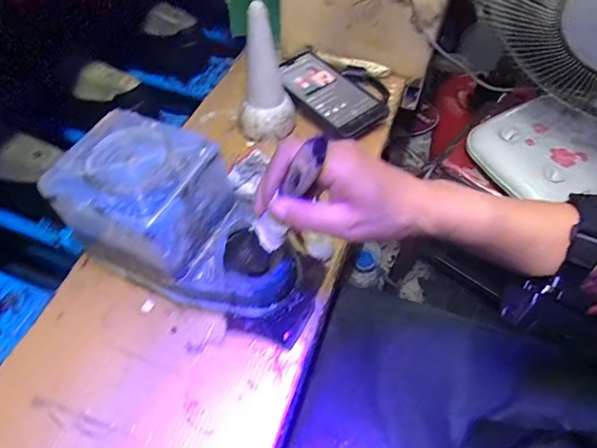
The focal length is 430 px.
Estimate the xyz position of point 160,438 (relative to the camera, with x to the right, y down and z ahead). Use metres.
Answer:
(-0.106, 0.163, 0.327)

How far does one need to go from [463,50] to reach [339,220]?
1.09 m

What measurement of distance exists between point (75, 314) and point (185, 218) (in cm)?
14.9

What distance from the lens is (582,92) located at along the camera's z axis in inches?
21.69

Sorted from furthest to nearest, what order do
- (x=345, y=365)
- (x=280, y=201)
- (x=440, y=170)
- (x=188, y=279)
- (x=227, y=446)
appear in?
1. (x=440, y=170)
2. (x=345, y=365)
3. (x=188, y=279)
4. (x=227, y=446)
5. (x=280, y=201)

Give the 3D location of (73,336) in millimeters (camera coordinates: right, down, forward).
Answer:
(-197, 98, 373)

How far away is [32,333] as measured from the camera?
37.7 centimetres

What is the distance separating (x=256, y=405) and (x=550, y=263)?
0.816 feet

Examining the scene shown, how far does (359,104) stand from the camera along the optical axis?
50.9cm

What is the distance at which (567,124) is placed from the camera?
68.3 centimetres

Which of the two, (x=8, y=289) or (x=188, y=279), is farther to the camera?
(x=8, y=289)

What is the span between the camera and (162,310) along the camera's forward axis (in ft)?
1.26

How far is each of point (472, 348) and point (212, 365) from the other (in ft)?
1.04

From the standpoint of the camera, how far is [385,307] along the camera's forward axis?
0.55 meters

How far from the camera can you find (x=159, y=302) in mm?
386

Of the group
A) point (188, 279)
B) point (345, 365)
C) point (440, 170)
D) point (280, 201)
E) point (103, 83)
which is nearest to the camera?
point (280, 201)

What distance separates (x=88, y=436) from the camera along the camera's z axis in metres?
0.33

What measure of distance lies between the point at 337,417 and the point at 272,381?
197mm

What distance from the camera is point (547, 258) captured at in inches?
12.36

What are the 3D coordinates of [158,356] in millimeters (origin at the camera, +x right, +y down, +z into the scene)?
(-119, 112, 363)

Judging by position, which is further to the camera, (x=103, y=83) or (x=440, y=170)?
(x=440, y=170)

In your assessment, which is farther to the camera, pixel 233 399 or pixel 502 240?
pixel 233 399

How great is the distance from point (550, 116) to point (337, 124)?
417 mm
